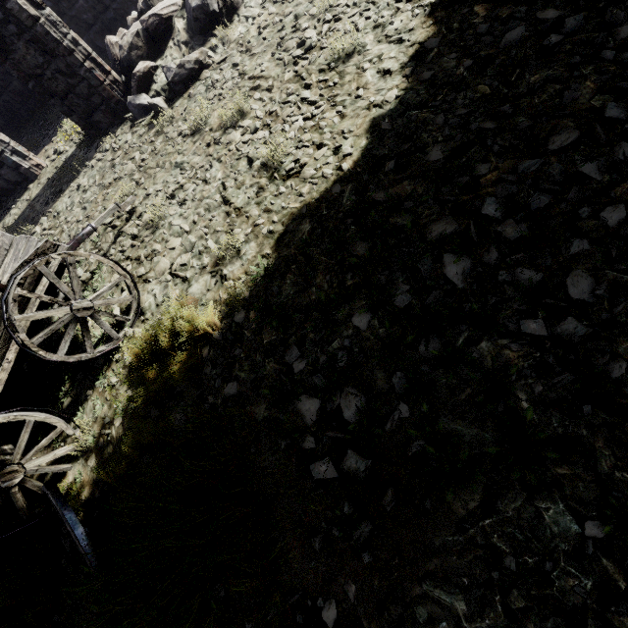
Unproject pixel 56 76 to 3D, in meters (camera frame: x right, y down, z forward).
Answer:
(-4.59, -4.24, 5.59)

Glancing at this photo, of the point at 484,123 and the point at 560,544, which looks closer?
the point at 560,544

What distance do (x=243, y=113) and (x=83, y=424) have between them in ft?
14.7

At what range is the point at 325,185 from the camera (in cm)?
328

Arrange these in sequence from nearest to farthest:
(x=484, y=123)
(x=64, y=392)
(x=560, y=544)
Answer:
(x=560, y=544), (x=484, y=123), (x=64, y=392)

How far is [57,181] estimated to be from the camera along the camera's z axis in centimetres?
637

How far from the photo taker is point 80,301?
10.9 ft

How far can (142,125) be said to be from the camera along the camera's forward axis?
576 cm

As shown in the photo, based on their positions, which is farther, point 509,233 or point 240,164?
point 240,164

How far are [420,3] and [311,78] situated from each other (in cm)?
147

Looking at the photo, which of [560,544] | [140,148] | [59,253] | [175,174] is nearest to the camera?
[560,544]

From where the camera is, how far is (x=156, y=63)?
5836mm

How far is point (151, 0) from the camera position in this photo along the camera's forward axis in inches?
229

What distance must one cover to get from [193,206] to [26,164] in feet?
18.7

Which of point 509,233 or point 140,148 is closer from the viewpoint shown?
point 509,233

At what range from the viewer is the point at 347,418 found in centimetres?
230

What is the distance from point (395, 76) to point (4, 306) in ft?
15.0

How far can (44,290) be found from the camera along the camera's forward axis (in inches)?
133

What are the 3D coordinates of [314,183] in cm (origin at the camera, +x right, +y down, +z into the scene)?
(1, -137, 331)

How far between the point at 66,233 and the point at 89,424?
380 cm

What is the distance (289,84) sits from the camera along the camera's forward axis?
424 centimetres

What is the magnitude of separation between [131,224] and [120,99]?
323cm

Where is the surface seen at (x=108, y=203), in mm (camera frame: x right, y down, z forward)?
(-3435, -1844, 5246)
